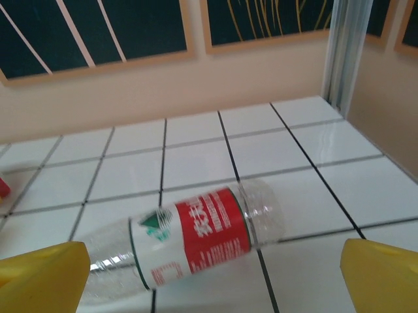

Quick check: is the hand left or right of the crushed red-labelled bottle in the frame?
Right.
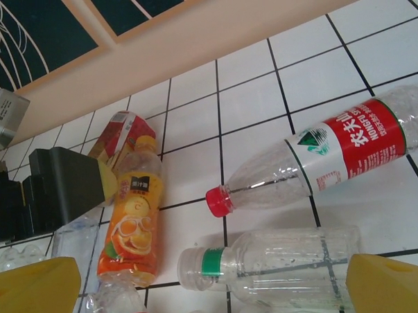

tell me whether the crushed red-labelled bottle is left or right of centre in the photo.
Right.
